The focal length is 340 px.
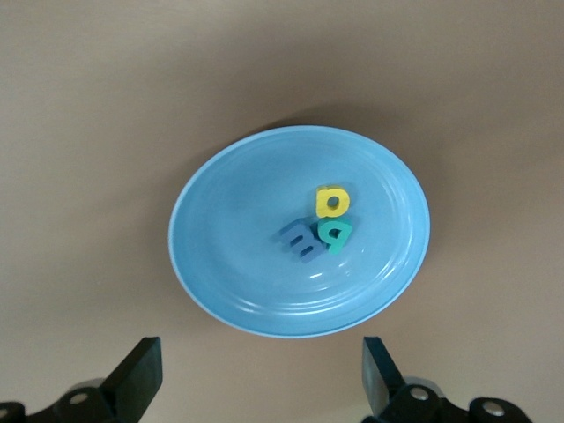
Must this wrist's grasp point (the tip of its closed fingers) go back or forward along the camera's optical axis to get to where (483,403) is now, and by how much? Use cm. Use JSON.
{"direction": "back", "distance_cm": 6.6}

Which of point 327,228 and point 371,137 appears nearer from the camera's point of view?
point 371,137

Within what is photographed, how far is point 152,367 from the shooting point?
0.459 ft

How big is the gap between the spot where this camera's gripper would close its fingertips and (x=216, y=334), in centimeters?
18.8

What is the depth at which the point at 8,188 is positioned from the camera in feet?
0.805

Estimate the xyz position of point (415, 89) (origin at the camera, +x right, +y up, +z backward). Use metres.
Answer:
(0.087, 0.084, -0.226)

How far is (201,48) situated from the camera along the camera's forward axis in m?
0.206

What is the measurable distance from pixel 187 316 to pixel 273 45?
24.4 centimetres

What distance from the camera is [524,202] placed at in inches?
10.87

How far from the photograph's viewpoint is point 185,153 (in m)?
0.239

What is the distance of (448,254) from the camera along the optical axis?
0.299 m

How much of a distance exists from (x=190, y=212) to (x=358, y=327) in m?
0.204

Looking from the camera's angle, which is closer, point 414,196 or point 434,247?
point 414,196

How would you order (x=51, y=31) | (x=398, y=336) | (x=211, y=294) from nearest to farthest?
1. (x=51, y=31)
2. (x=211, y=294)
3. (x=398, y=336)

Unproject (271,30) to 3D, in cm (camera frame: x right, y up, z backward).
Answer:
(-0.8, 11.1, -20.3)

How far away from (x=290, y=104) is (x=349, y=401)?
0.353 metres

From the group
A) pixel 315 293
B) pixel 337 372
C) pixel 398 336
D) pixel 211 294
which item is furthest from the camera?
pixel 337 372

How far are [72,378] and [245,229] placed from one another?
0.267 metres

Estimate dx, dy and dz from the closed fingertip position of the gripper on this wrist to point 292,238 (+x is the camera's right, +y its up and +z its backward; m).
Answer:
(0.016, 0.044, -0.102)

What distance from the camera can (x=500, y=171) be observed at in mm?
260

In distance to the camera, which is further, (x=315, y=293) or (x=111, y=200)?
(x=315, y=293)

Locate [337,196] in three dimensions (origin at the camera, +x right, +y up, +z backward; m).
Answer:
(0.039, 0.013, -0.251)

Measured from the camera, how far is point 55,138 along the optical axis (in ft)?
0.751

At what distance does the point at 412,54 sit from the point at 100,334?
1.166ft

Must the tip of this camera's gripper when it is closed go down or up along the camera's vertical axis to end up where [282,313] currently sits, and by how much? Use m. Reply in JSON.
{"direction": "down", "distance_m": 0.026}

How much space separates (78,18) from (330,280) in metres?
0.254

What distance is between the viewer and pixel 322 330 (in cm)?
30.9
